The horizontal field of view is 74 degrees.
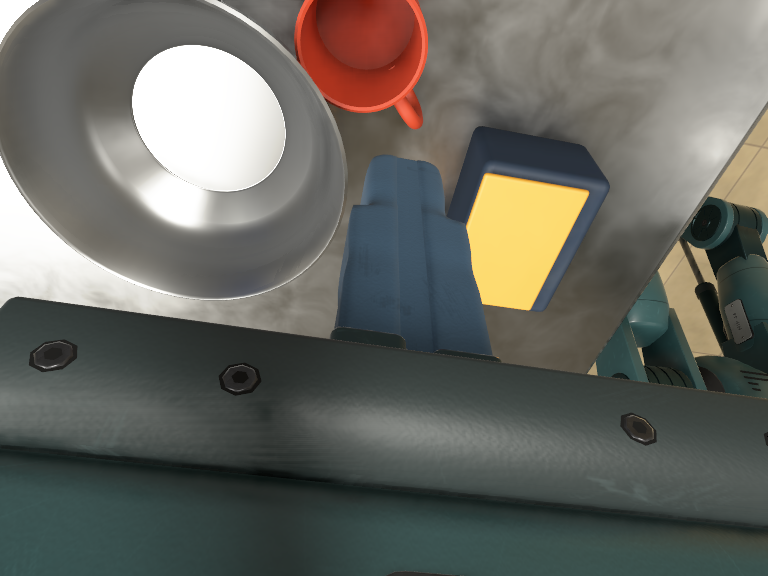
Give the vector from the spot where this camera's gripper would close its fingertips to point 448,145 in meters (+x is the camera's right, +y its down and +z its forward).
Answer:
(0.056, -0.105, 0.331)

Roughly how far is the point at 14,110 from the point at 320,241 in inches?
9.55

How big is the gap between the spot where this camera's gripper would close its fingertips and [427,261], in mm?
49

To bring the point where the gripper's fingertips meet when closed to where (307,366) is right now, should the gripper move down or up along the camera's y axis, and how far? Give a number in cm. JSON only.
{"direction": "down", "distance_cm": 3.9}

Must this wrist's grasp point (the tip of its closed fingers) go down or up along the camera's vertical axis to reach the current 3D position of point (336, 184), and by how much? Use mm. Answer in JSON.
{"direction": "up", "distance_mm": 55}

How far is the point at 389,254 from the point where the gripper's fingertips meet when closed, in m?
0.050

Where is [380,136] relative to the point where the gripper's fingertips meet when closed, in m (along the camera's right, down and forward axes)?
(-0.008, -0.112, 0.325)

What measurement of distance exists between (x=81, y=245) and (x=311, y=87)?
0.251m

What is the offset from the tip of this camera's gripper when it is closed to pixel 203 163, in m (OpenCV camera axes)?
(-0.176, -0.089, 0.337)

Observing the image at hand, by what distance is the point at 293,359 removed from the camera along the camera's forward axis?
0.209ft

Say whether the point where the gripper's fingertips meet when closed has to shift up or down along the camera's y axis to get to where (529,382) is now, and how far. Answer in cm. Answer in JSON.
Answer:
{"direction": "down", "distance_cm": 4.2}

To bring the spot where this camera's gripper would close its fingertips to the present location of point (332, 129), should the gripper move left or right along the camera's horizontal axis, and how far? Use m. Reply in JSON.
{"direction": "left", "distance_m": 0.041}

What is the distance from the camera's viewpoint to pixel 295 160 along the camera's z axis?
47.3cm

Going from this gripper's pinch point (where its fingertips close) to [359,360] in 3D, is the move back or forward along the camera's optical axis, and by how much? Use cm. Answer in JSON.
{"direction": "back", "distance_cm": 8.4}

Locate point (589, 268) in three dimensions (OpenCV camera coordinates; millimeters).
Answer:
(231, -22, 574)

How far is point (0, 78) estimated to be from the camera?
0.347 metres

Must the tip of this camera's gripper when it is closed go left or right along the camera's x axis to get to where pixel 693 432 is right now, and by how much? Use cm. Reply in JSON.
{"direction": "right", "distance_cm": 3.6}

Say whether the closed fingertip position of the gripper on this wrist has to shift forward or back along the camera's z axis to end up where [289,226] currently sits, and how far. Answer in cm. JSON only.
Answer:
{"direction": "forward", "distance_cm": 33.8}

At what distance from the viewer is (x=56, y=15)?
33.5 cm

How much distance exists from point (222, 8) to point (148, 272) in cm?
24.9
